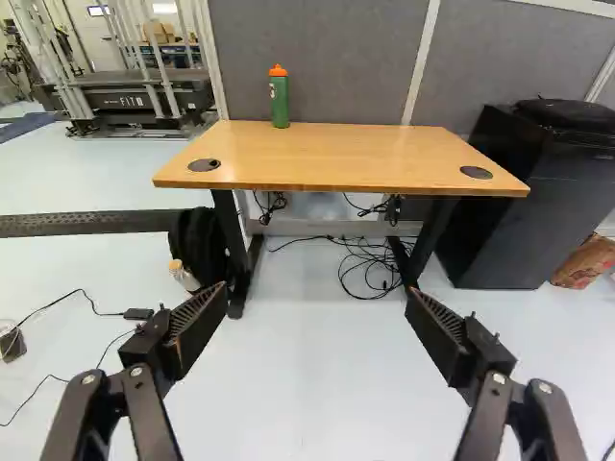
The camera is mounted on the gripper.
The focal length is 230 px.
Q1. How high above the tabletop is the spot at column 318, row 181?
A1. 0.0 cm

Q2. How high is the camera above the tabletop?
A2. 29.9 cm

